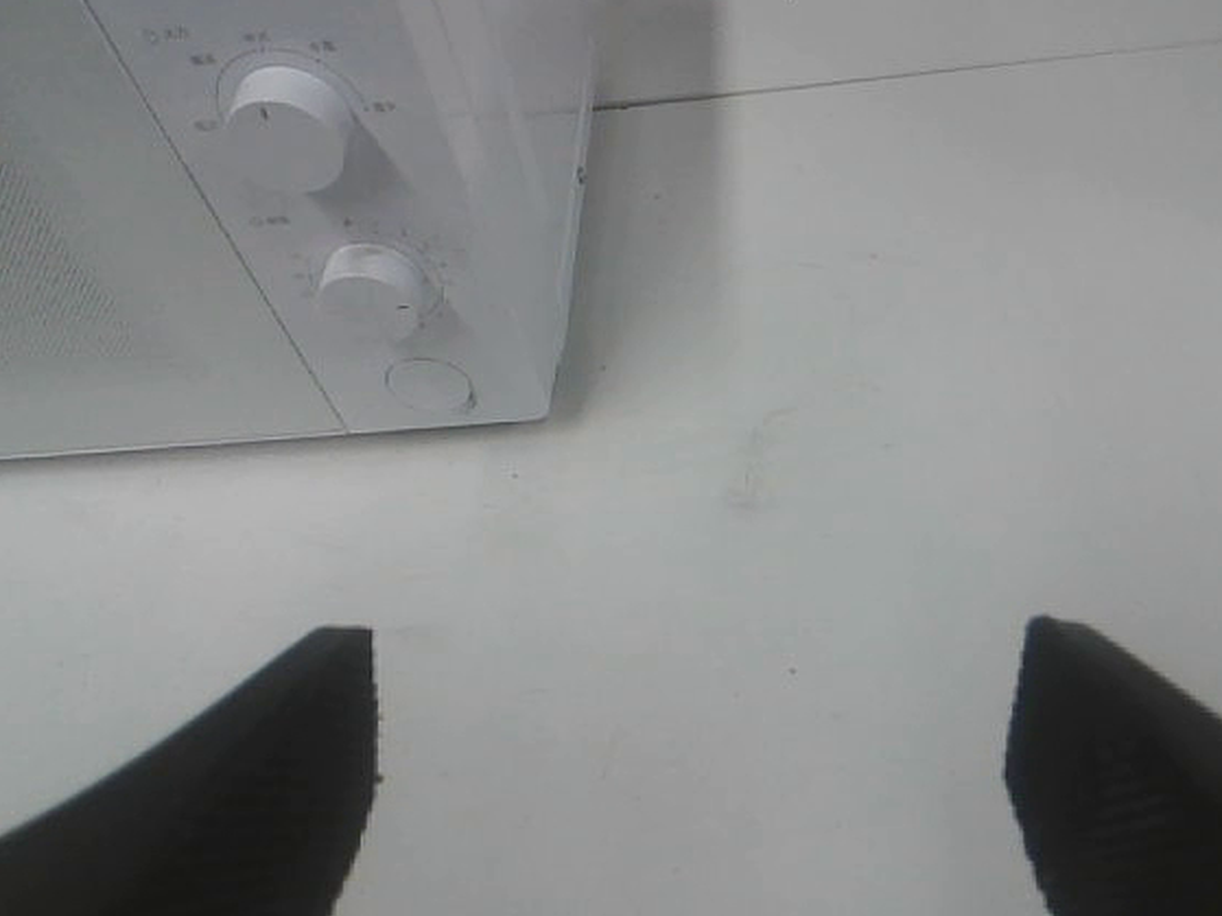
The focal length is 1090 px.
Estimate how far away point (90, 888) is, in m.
0.069
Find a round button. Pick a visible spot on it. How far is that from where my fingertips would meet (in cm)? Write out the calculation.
Where the fingertips would meet: at (695, 702), depth ≈ 12.0 cm
Round button: at (291, 123), depth ≈ 34.2 cm
Ahead = object depth − fingertip depth = 34.2 − 12.0 = 22.2 cm
Right of the fingertips ≈ -12.5 cm
Down from the fingertips ≈ -12.3 cm
Total distance = √(ahead² + right² + down²) = √(22.2² + (-12.5)² + (-12.3)²) = 28.3 cm
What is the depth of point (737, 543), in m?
0.454
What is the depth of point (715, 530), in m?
0.459
